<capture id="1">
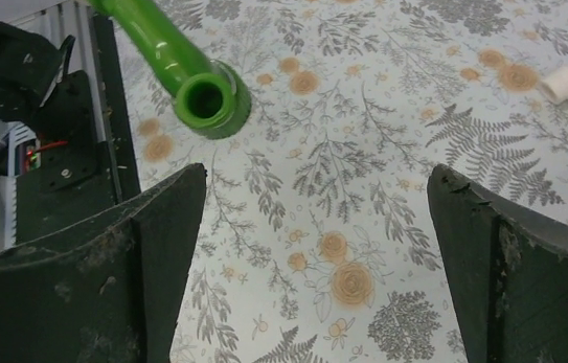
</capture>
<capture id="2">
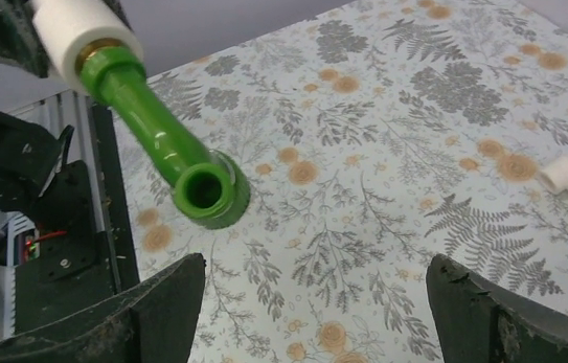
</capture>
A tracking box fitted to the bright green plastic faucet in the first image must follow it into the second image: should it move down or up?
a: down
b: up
a
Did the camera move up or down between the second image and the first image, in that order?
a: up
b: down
b
